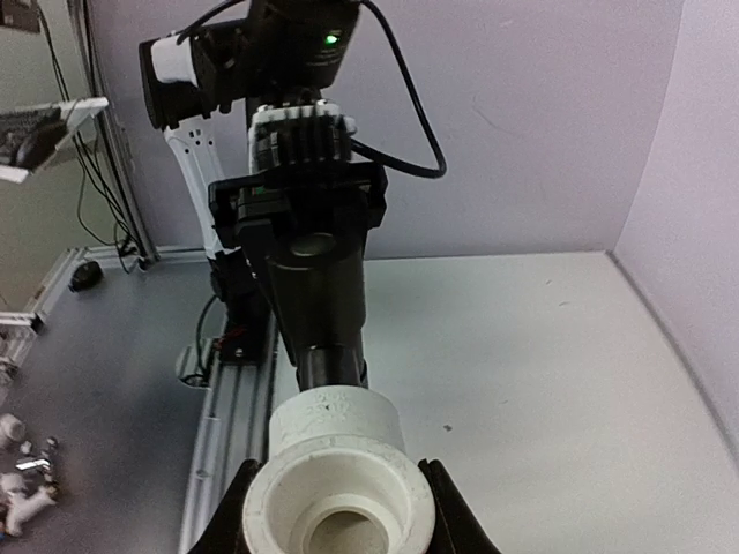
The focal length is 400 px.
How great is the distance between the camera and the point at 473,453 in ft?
1.54

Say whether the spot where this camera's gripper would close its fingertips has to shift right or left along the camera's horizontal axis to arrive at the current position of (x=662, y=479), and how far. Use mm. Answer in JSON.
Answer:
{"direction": "right", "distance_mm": 423}

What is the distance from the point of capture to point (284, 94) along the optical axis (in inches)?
9.04

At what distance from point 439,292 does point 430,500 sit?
2.140ft

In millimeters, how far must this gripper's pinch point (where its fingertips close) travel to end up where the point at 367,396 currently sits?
22

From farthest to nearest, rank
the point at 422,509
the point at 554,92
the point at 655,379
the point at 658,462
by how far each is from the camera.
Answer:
the point at 554,92, the point at 655,379, the point at 658,462, the point at 422,509

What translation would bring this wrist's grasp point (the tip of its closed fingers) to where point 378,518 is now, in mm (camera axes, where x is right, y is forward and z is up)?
(1, -19, -1)

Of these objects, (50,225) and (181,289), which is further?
(50,225)

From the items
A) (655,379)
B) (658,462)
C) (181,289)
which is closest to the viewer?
(658,462)

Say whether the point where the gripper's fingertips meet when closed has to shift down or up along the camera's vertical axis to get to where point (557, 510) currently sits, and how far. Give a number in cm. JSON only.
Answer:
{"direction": "down", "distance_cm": 23.8}

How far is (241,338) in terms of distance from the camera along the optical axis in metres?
0.59

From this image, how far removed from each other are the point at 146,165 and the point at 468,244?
652 mm

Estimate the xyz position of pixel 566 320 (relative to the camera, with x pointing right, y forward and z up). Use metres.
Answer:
(0.367, 0.645, -0.075)

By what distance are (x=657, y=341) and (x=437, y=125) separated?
569 mm

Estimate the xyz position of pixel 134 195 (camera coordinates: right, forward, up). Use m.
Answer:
(-0.436, 0.672, 0.159)

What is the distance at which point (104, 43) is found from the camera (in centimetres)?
48.5

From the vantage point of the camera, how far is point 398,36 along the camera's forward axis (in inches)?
21.20

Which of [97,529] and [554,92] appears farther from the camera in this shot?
[554,92]

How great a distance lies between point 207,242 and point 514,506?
53.2 cm

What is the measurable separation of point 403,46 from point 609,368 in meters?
0.62

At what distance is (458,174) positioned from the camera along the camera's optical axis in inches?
27.45

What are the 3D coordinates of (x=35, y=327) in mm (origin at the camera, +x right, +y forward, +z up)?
(-646, 603, -97)

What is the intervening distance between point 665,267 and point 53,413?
1.15 meters

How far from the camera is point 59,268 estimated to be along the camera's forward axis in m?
0.76

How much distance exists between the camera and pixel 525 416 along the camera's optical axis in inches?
19.95

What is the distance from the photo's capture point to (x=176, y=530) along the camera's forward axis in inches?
14.80

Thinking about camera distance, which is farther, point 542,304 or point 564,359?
point 542,304
